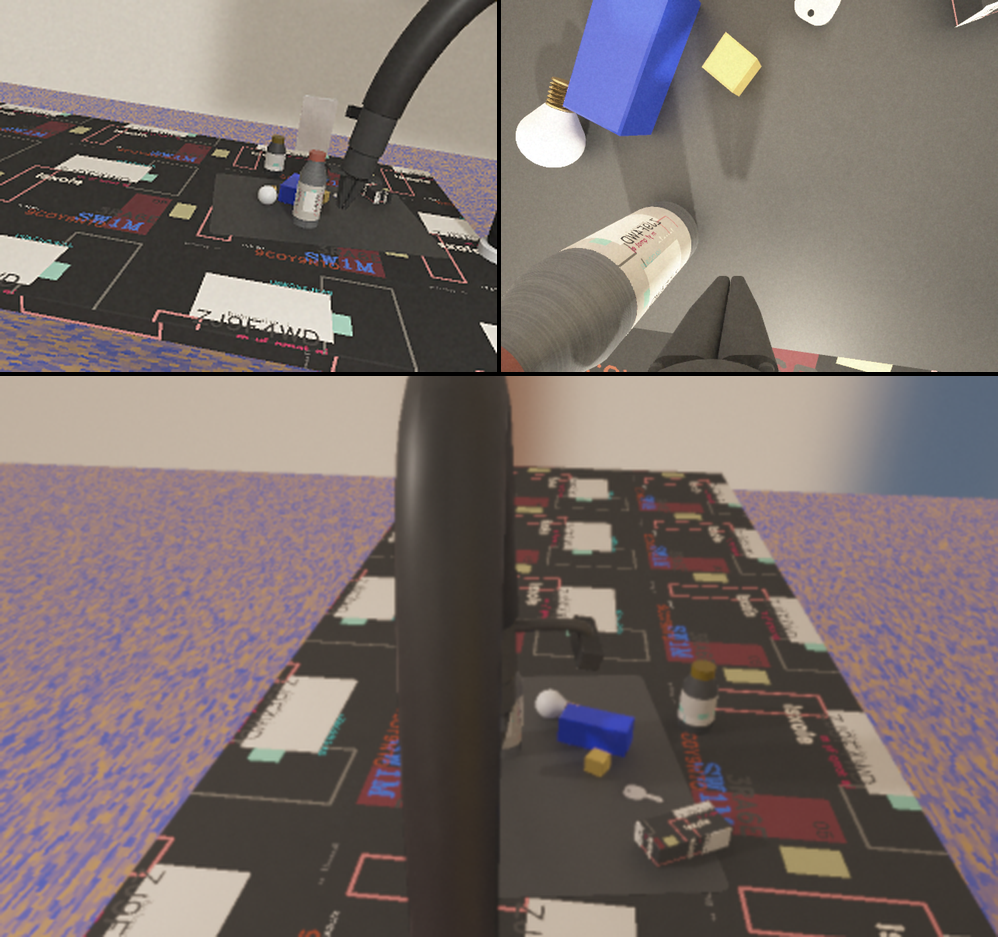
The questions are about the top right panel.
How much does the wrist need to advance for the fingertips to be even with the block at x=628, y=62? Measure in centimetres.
2.1 cm
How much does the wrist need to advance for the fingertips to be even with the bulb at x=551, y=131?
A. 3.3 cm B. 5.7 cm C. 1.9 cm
A.
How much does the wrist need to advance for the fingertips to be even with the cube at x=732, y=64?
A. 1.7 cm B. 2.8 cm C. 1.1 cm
B.
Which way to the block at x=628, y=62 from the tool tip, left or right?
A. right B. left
B.
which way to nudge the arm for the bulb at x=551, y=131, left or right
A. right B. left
B.
